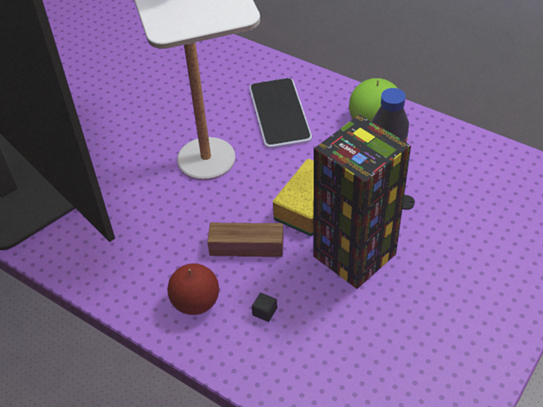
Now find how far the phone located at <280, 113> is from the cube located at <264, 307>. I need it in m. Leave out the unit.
0.359

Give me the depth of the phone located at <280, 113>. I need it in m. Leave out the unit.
1.161

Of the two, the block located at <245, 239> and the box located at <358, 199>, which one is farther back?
block

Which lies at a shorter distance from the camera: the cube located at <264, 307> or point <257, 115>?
cube located at <264, 307>

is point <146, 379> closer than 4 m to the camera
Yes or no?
Yes

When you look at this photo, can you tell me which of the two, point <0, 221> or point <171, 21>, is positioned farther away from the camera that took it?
point <0, 221>

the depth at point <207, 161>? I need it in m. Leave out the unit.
1.101

